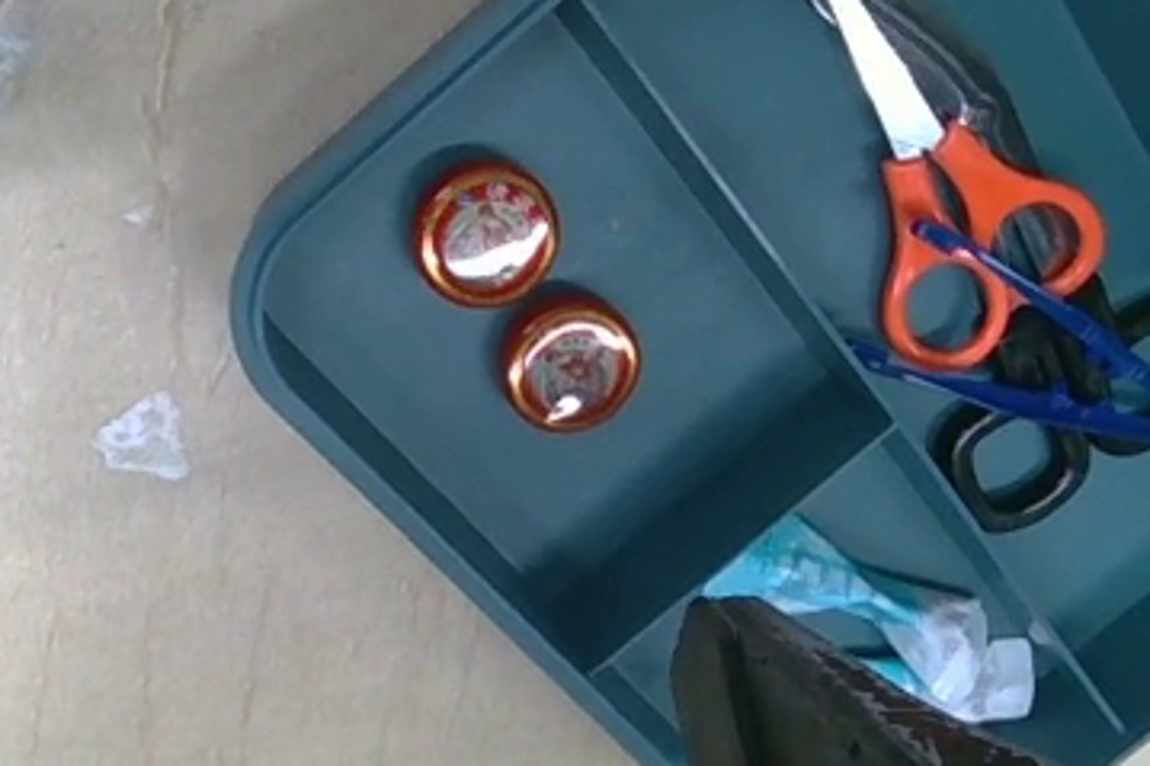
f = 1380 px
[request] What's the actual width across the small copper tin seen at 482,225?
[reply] 2.6 centimetres
